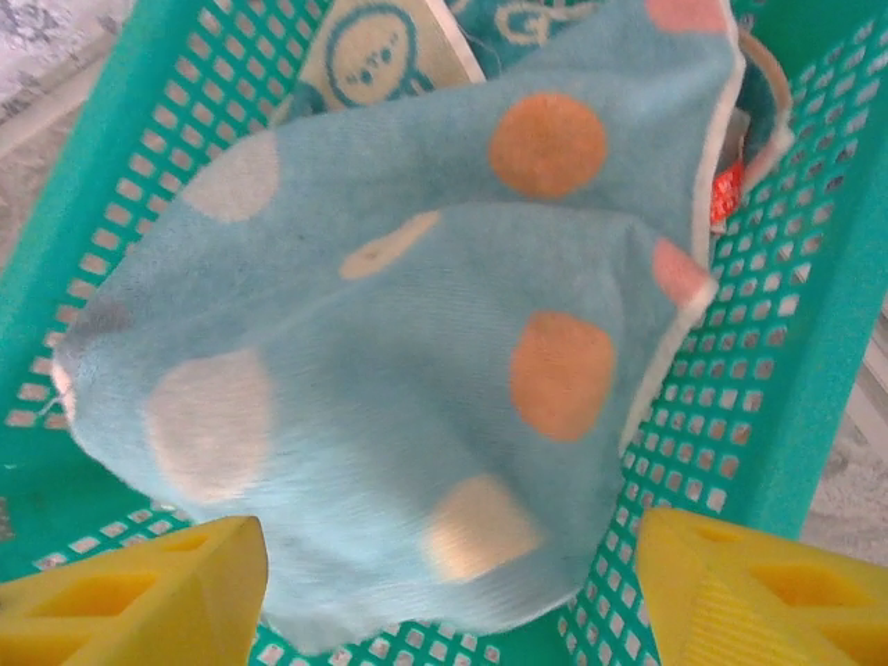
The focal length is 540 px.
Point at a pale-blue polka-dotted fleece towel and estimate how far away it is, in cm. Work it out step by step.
Position in the image: (390, 339)
Edge pixels: (120, 478), (699, 264)
Apparent span = √((699 − 120)² + (478 − 264)²) = 617 px
Real span ≈ 20.5 cm
Depth = focal length × real span / apparent span = 540 × 20.5 / 617 = 17.9 cm
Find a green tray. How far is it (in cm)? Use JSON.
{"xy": [731, 443], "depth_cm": 16.3}
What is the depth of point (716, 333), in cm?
19.8
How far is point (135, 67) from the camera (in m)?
0.194
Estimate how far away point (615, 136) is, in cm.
20.1
